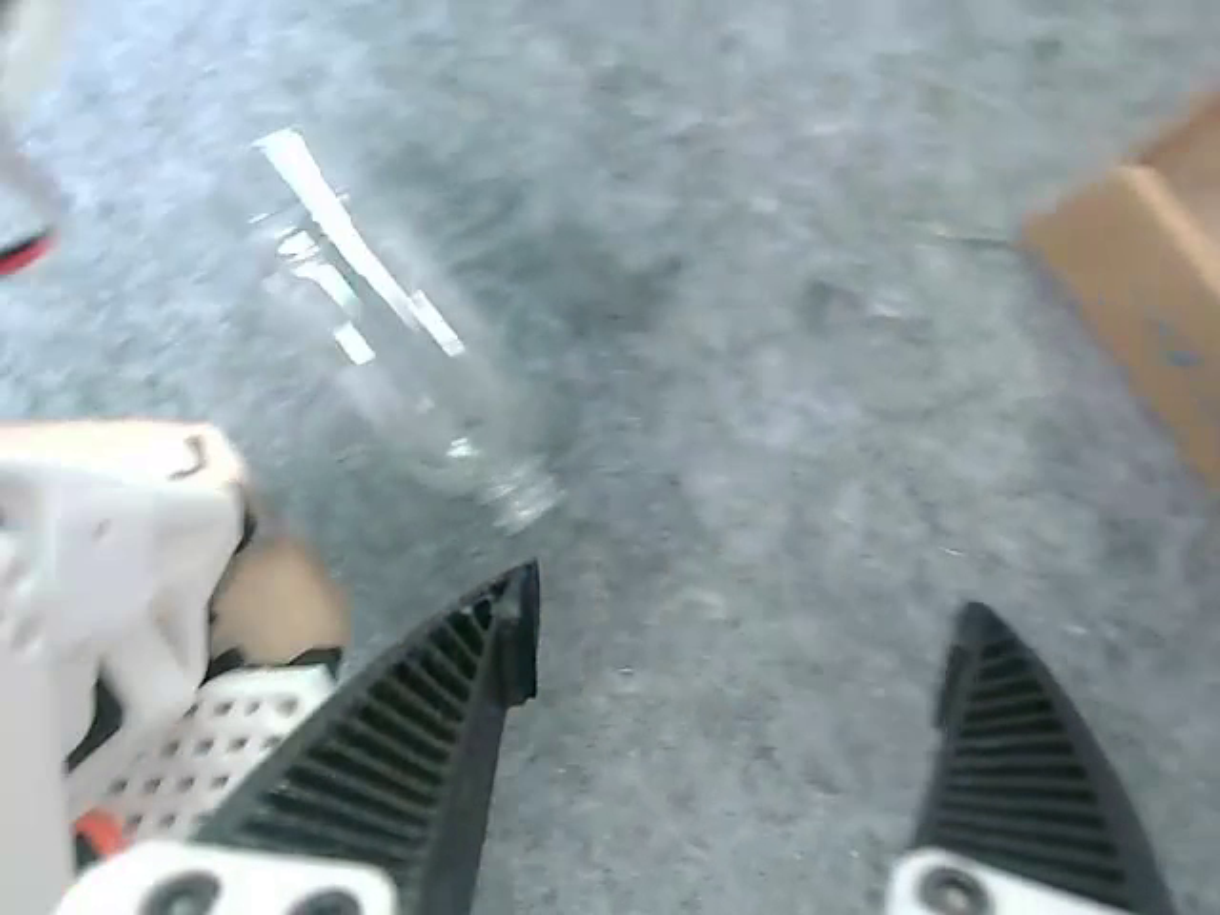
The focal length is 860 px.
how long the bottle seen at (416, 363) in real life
Approximately 133 mm.
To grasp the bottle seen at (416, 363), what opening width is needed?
Approximately 42 mm.
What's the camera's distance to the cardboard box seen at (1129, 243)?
Approximately 200 mm.
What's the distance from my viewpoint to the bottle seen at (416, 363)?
Approximately 241 mm.
